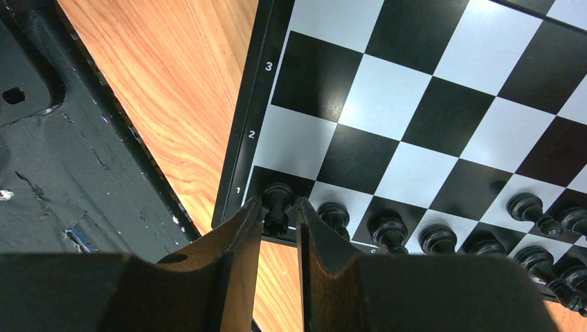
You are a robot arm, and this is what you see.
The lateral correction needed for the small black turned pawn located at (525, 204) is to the right.
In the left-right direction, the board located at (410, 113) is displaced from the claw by 6 centimetres right.
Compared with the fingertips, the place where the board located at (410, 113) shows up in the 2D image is higher.
